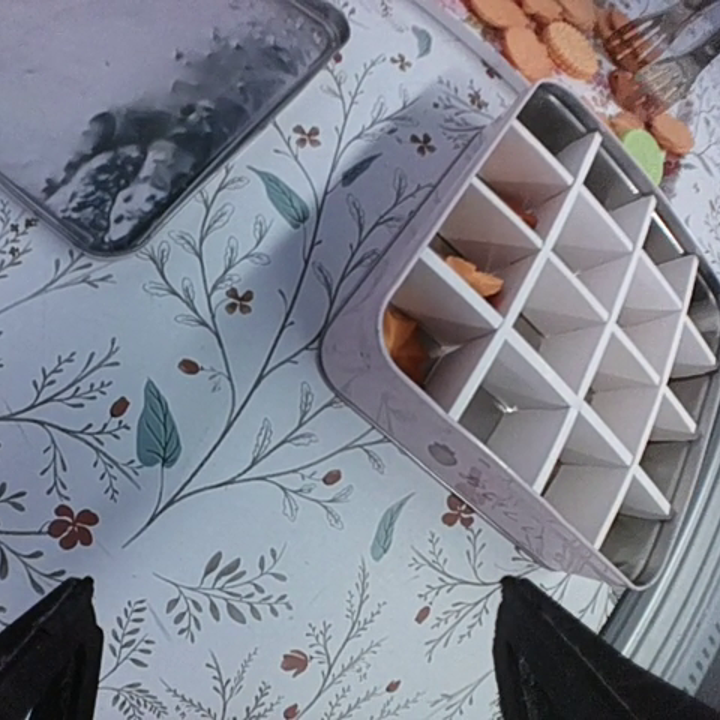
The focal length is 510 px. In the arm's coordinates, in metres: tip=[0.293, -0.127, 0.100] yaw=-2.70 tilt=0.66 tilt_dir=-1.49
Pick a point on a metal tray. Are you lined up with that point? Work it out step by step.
Metal tray: at (101, 108)
Going straight down, the gripper lands at: (230, 528)
Error right in the picture ≈ -0.063 m
Error up in the picture ≈ 0.174 m
Picture right, in the arm's axes = (cos(yaw), sin(yaw)) = (cos(-2.70), sin(-2.70)) = (-0.904, -0.427)
Picture up, in the arm's axes = (-sin(yaw), cos(yaw)) = (0.427, -0.904)
Move = error right · picture right + error up · picture up = -0.063 · (-0.904, -0.427) + 0.174 · (0.427, -0.904) = (0.131, -0.130) m
Goal = tip + move = (0.293, -0.127) + (0.131, -0.130) = (0.424, -0.257) m
Length of the move = √(0.131² + (-0.130)²) = 0.185 m
Lined up (within 0.02 m)? 0.185 ≥ 0.02, so no
